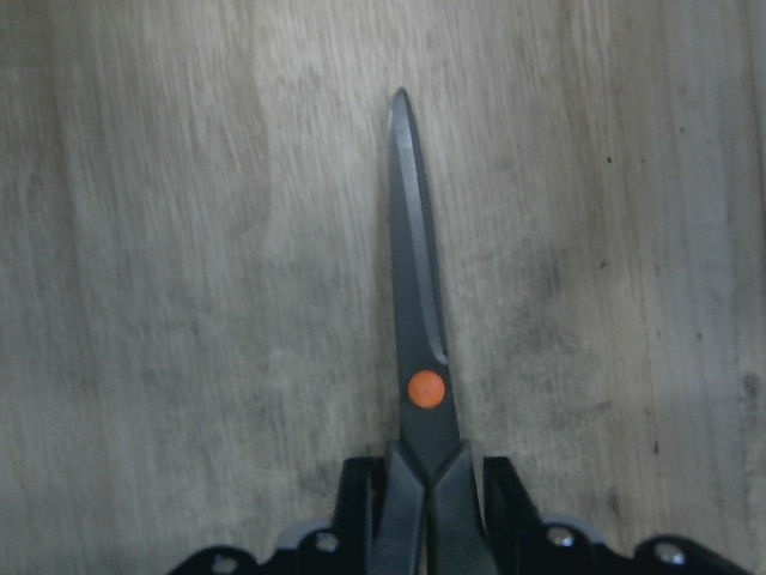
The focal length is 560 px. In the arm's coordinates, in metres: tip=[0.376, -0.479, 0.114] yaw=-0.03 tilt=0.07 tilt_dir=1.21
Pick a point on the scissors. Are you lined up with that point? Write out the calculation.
Scissors: at (411, 497)
Spot straight below the gripper: (426, 489)
Gap right in the image ≈ -0.005 m
Gap up in the image ≈ 0.003 m
Image right, in the arm's axes = (cos(yaw), sin(yaw)) = (cos(-0.03), sin(-0.03)) = (1.000, -0.030)
Image up, in the arm's axes = (-sin(yaw), cos(yaw)) = (0.030, 1.000)
Move = gap right × image right + gap up × image up = -0.005 × (1.000, -0.030) + 0.003 × (0.030, 1.000) = (-0.005, 0.003) m
Goal = tip + move = (0.376, -0.479) + (-0.005, 0.003) = (0.371, -0.476) m
Distance to move = √((-0.005)² + 0.003²) = 0.006 m
Lined up (within 0.02 m)? 0.006 < 0.02, so yes
